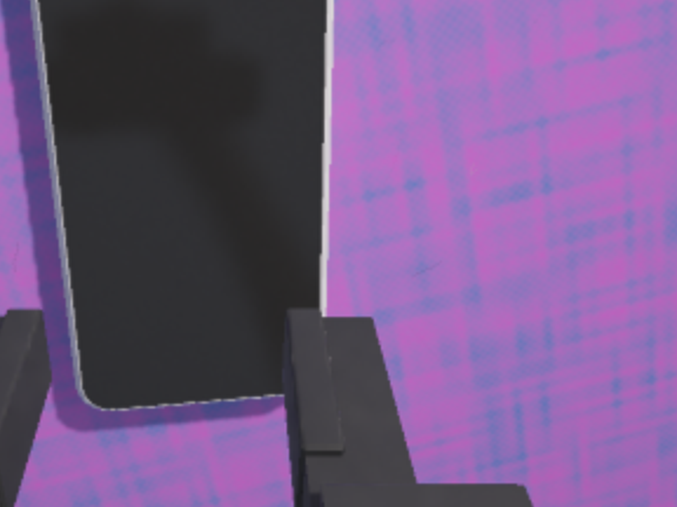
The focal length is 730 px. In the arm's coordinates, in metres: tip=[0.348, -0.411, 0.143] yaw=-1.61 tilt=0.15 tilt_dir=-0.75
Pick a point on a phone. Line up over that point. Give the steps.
Phone: at (184, 113)
Going straight down, the gripper lands at: (160, 187)
Offset right in the picture ~ 0.006 m
Offset up in the picture ~ 0.018 m
Picture right, in the arm's axes = (cos(yaw), sin(yaw)) = (cos(-1.61), sin(-1.61)) = (-0.039, -0.999)
Picture up, in the arm's axes = (-sin(yaw), cos(yaw)) = (0.999, -0.039)
Move = offset right * picture right + offset up * picture up = 0.006 * (-0.039, -0.999) + 0.018 * (0.999, -0.039) = (0.018, -0.007) m
New position = tip + move = (0.348, -0.411) + (0.018, -0.007) = (0.366, -0.418) m
Distance to move = sqrt(0.018**2 + (-0.007)**2) = 0.019 m
Already lined up (within 0.02 m)? 0.019 < 0.02, so yes
